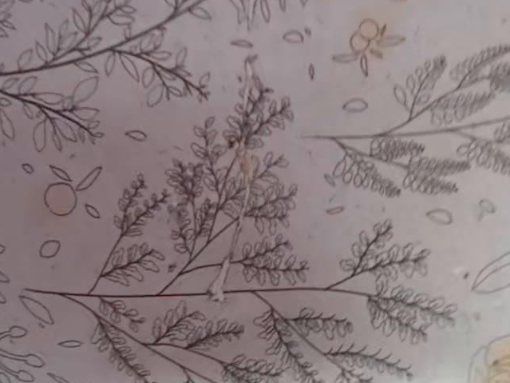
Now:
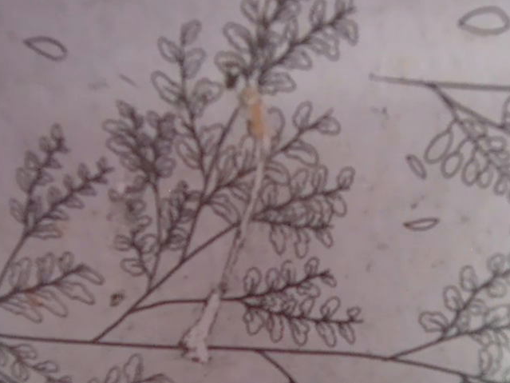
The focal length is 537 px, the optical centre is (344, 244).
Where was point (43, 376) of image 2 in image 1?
[128, 319]
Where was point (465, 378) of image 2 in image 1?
[370, 297]
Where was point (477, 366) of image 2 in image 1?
[375, 289]
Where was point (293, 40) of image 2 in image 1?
[261, 121]
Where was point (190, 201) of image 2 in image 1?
[211, 208]
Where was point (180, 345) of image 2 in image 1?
[208, 292]
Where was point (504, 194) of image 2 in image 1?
[376, 190]
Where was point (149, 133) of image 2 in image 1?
[189, 174]
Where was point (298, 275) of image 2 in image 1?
[271, 244]
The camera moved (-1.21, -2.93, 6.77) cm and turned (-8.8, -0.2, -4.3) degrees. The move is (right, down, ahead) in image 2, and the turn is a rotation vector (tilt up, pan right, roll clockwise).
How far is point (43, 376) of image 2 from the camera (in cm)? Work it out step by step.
Match in image 1: (128, 319)
Lens distortion: small, but non-square pixels can throw off triangulation
Estimated depth ≈ 9.1 cm
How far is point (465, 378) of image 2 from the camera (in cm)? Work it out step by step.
Match in image 1: (370, 297)
Lens distortion: small, but non-square pixels can throw off triangulation
Estimated depth ≈ 8.8 cm
